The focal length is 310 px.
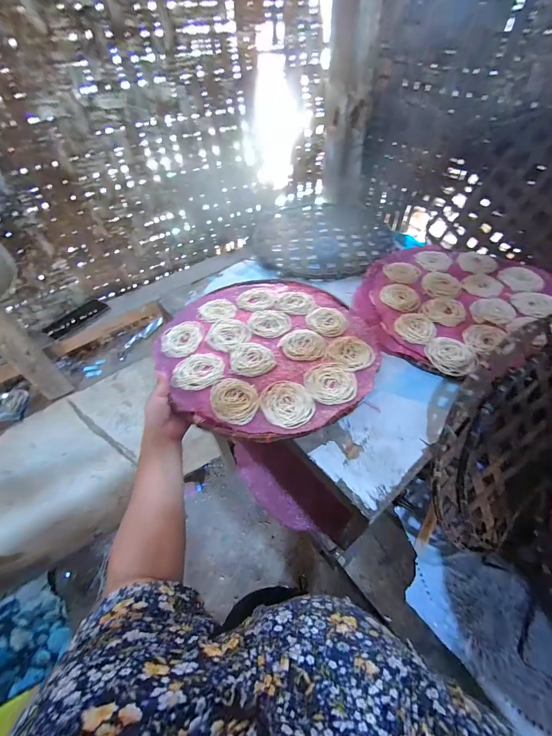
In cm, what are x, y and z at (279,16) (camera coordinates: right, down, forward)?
(0.9, -81.2, 71.5)

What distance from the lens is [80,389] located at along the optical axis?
79.5 cm

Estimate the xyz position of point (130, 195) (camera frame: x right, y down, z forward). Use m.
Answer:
(-0.355, -0.423, 0.758)

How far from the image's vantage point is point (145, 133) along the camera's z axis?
711mm

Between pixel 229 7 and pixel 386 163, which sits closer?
pixel 229 7

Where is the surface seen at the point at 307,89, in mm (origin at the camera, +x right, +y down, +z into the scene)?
(85, -750, 834)

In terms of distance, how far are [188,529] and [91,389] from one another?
80.3 cm

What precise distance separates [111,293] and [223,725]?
893 mm

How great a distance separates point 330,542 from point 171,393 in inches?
15.99

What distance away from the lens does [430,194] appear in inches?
34.11

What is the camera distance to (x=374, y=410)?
0.493 meters

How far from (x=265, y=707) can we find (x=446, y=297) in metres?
0.660

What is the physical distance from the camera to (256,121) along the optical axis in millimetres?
824

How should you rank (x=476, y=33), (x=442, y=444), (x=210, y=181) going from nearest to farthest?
1. (x=442, y=444)
2. (x=476, y=33)
3. (x=210, y=181)

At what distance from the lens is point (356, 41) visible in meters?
0.734

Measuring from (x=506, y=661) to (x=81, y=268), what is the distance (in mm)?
1136

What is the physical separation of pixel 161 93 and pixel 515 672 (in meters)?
1.248

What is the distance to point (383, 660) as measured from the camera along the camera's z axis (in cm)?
26.0

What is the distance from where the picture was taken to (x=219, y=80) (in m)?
0.731

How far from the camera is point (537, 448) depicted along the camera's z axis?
507mm

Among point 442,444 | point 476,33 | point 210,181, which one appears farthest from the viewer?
point 210,181

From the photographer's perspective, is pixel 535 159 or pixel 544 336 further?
pixel 535 159

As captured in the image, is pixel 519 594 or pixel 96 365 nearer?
pixel 519 594
